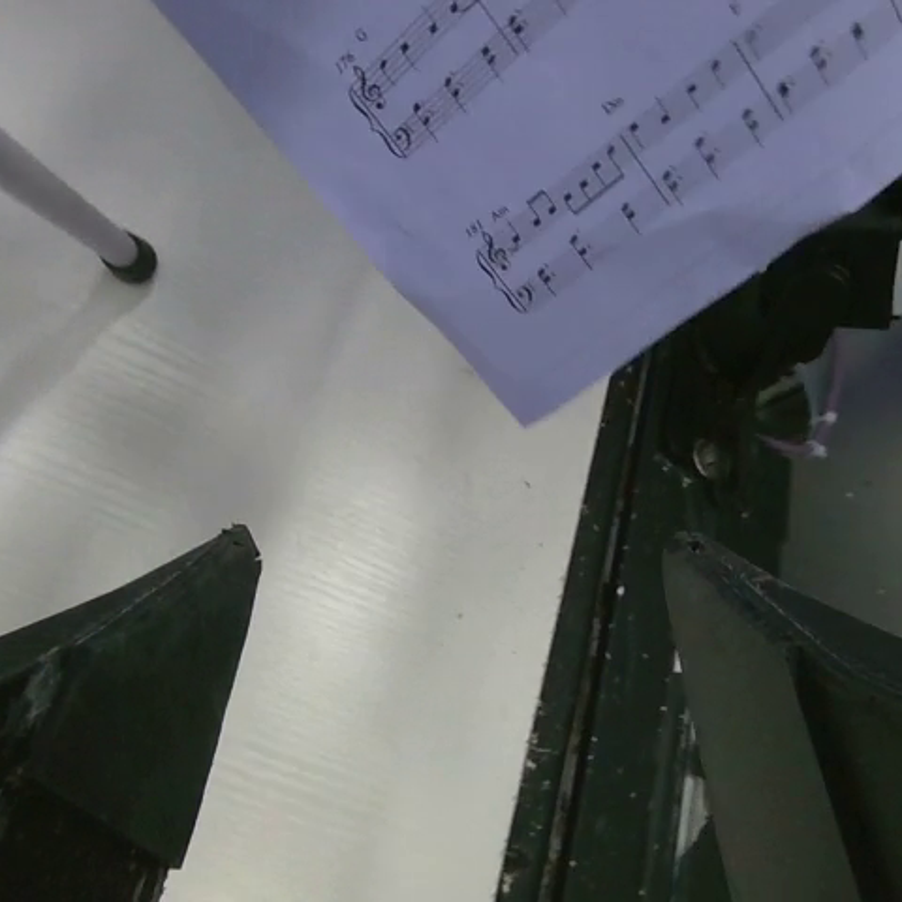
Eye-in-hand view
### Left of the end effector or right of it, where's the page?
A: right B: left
A

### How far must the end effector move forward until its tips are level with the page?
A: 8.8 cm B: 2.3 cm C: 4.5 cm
A

